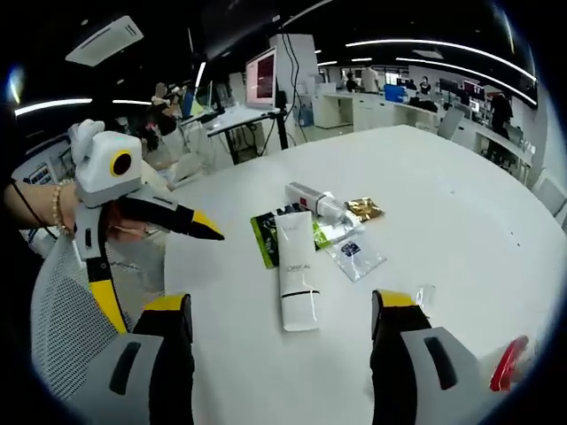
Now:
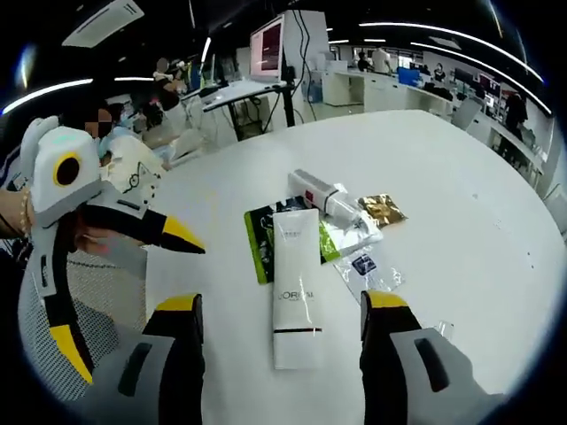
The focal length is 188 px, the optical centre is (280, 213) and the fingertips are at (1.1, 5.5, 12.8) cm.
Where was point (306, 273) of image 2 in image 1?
[304, 256]
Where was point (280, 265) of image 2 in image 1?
[283, 251]
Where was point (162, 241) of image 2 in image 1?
[190, 230]
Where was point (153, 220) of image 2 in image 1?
[183, 213]
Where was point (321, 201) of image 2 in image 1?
[312, 204]
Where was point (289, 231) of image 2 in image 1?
[288, 227]
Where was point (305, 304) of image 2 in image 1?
[304, 277]
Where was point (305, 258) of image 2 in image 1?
[302, 246]
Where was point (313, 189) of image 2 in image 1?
[306, 196]
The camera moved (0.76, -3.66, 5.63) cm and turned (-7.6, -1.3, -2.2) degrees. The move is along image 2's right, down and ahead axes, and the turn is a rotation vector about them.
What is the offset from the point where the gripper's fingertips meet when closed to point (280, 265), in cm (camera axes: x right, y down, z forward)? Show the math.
Match in image 1: (283, 251)
Lens distortion: small
With the camera's turn undone = (283, 251) rotated by (7.6, 1.3, 2.2) degrees = (286, 226)
Shift in y = 226 − 265 = -39 px
Pixels from centre = 226 − 213 = 13 px
Depth = (focal length × move down − pixels from centre × move ahead) ÷ shift = (188 × (-3.66) − 13 × 5.63) ÷ (-39) = (-688.08 − 73.19) ÷ (-39) = -761.27 ÷ (-39) = 19.5 cm
Right of the camera = (x − centre x) × depth ÷ focal length = (280 − 280) × 19.5 ÷ 188 = 0.0 cm
Down from the camera = (y − centre y) × depth ÷ focal length = (265 − 213) × 19.5 ÷ 188 = 5.4 cm
From the fingertips = (right, down, depth) − fingertips = (0.0, 5.4, 19.5) − (1.1, 5.5, 12.8) = (-1.1, -0.1, 6.7) cm
Between the fingers? no
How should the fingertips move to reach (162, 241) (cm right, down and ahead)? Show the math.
Match in image 1: (190, 230)
Lens distortion: too large to triangulate
Depth by eye ≈ 14.8 cm
Right of the camera ≈ -11.0 cm
Down from the camera ≈ 2.6 cm
From the fingertips = (right, down, depth) − fingertips = (-11.0, 2.6, 14.8) − (1.1, 5.5, 12.8) = (-12.1, -2.9, 2.0) cm
Between the fingers? no
